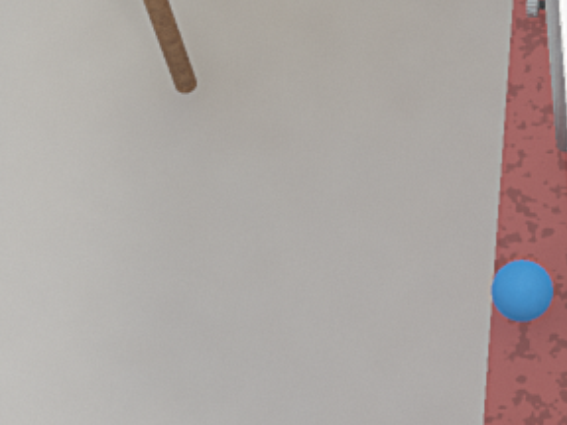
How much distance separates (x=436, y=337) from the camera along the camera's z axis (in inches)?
85.81

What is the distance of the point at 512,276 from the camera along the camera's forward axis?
122.7cm

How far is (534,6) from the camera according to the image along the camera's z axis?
53.66 inches

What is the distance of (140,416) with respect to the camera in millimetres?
2190

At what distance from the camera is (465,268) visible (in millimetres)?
2220
